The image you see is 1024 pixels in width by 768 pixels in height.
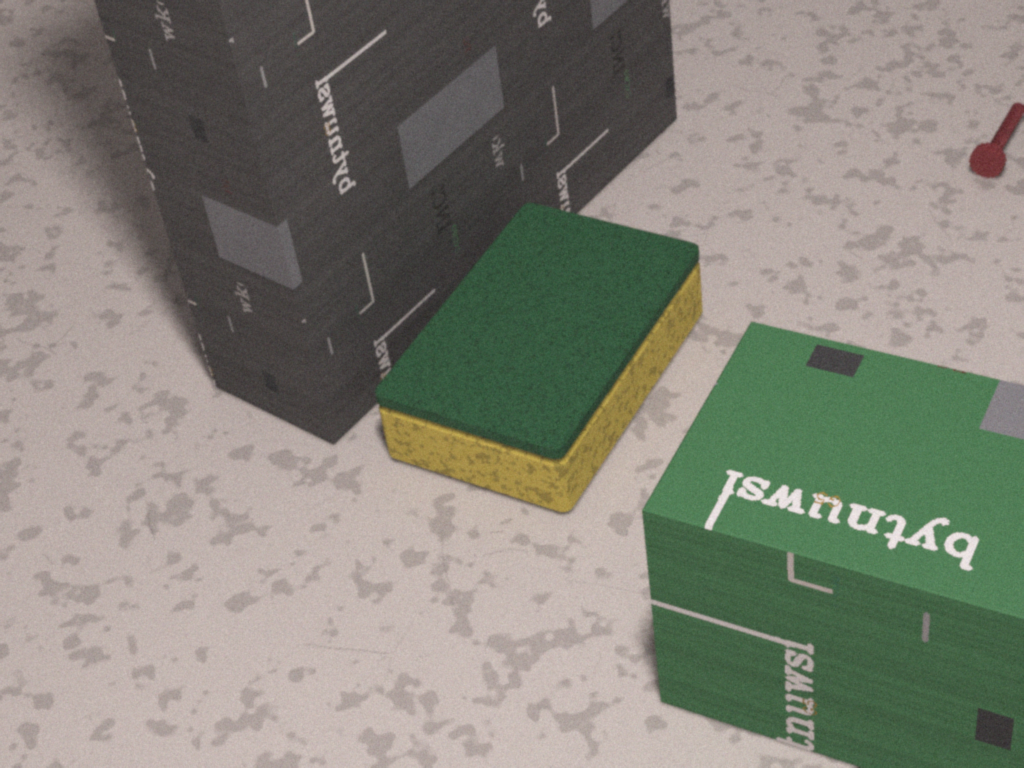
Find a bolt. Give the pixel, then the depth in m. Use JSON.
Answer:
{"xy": [993, 152], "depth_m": 0.627}

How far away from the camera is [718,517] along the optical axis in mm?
434

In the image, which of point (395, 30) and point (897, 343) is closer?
point (395, 30)

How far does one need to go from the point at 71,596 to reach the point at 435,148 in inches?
6.81

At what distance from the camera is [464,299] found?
57.5 cm

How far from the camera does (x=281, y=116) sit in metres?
0.50

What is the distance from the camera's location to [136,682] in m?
0.52

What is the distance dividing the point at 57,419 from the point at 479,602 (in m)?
0.17

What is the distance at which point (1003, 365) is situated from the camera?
569mm

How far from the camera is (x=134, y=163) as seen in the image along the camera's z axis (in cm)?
70.1

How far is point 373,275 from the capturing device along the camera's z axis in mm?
561

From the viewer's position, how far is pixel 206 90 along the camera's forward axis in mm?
495

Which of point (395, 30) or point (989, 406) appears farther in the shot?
point (395, 30)

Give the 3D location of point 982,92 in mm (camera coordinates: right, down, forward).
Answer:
(171, -106, 671)

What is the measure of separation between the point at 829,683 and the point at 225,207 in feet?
0.71

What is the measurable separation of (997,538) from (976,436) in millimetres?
33

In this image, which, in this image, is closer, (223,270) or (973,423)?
(973,423)

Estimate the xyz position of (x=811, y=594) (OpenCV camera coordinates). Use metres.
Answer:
(0.070, 0.049, 0.431)
